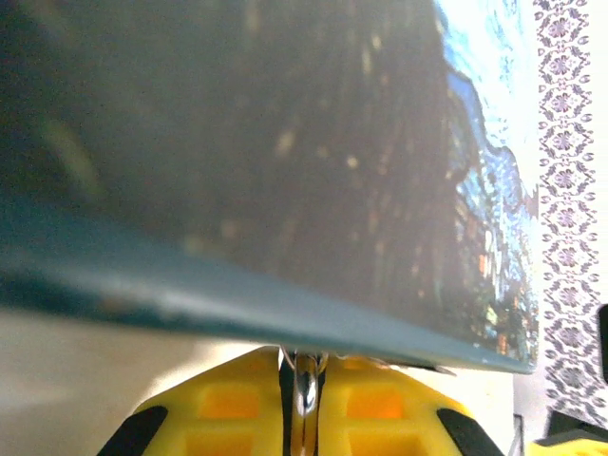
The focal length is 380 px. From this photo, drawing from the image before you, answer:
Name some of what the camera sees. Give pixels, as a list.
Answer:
- thin shiny bar [304, 388]

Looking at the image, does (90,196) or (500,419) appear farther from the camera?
(500,419)

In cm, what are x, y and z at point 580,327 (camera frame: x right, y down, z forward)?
(41.8, 14.2, 54.5)

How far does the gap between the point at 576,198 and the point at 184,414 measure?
66.7 centimetres

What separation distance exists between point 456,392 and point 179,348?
27.8 cm

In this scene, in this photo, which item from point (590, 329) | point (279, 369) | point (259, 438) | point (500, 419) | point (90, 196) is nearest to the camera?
point (90, 196)

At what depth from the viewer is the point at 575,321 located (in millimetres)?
550

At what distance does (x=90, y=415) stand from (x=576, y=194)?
67.3 cm

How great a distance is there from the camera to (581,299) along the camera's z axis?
21.52 inches

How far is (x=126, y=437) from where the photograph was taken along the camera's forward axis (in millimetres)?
55

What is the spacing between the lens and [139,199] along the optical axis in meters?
0.027

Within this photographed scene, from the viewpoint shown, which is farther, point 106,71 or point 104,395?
point 104,395

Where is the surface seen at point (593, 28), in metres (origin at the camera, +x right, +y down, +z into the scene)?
(0.443, -0.303, 0.555)

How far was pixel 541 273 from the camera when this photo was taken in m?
0.578

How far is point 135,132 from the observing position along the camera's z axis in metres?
0.027

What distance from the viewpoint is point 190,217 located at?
1.12 inches

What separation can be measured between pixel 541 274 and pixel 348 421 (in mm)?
638

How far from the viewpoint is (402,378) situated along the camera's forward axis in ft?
0.241
